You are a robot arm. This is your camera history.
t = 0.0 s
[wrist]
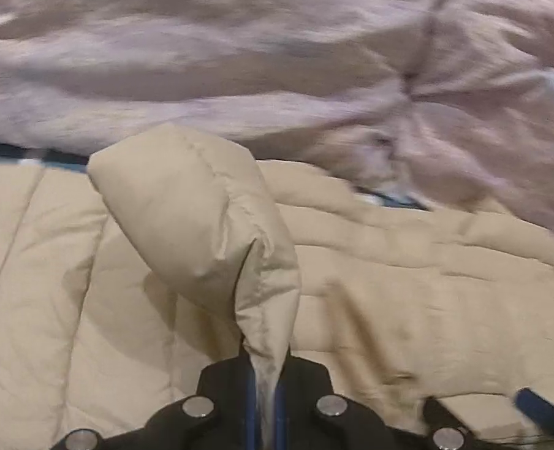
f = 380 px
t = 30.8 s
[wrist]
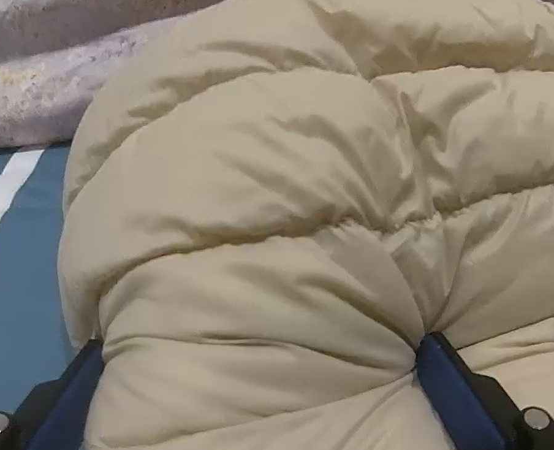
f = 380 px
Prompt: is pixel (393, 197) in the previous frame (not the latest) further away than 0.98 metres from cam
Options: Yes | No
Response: No

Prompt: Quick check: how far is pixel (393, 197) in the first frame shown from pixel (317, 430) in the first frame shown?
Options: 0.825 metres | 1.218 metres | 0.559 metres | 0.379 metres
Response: 0.379 metres

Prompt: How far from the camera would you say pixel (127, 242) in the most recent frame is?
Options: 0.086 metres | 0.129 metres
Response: 0.086 metres

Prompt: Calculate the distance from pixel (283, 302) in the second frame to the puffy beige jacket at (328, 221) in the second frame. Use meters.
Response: 0.021 metres

